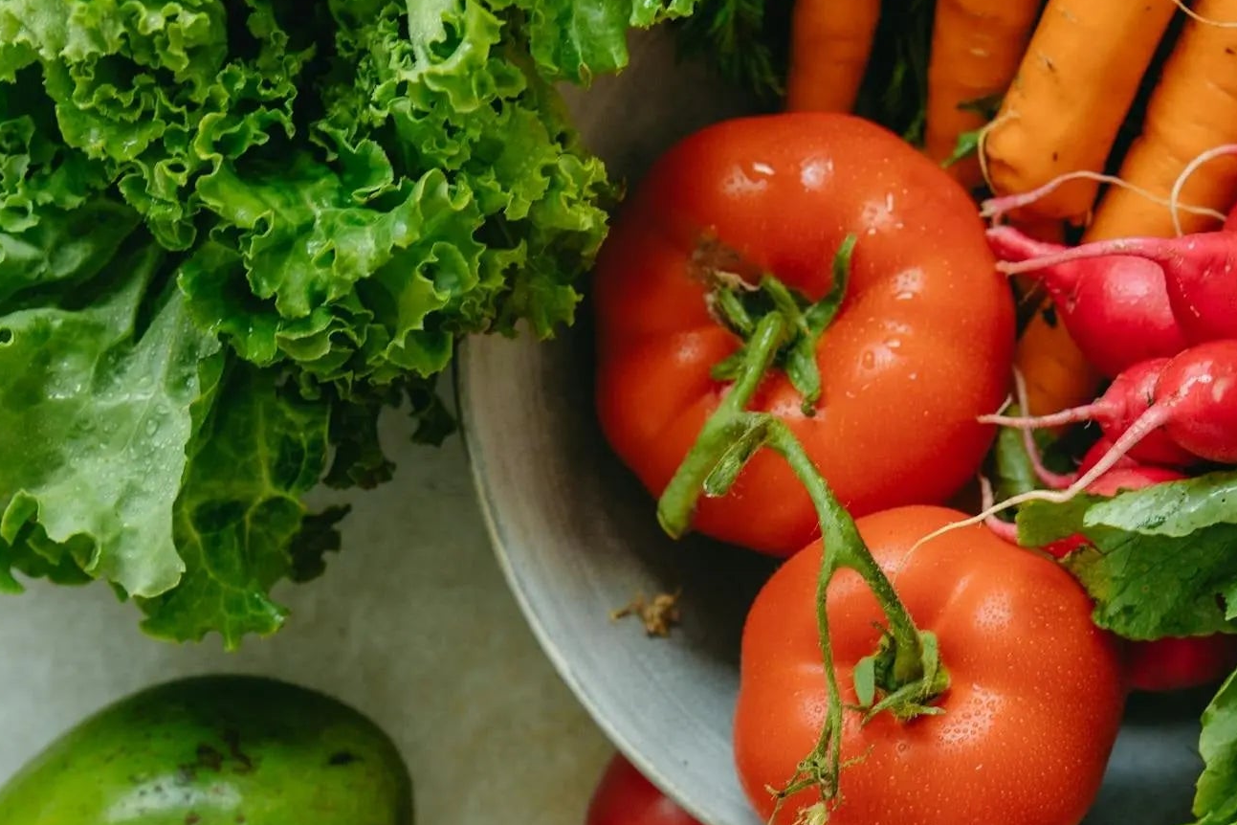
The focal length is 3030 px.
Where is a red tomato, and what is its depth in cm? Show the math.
Position in the image: (866, 354)
Opposite edges: (621, 210), (987, 428)
Apparent size = √((987 - 621)² + (428 - 210)²) = 426 px
Physical size ≈ 10.1 cm
Depth = focal length × physical size / apparent size = 3030 × 10.1 / 426 = 71.8 cm
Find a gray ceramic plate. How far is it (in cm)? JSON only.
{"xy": [690, 675], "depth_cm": 74.2}
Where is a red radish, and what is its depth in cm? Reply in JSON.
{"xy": [1204, 282], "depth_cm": 67.9}
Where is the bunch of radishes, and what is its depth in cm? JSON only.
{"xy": [1204, 343], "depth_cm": 68.1}
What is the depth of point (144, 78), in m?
0.626
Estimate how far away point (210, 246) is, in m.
0.641
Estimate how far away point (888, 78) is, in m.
0.782
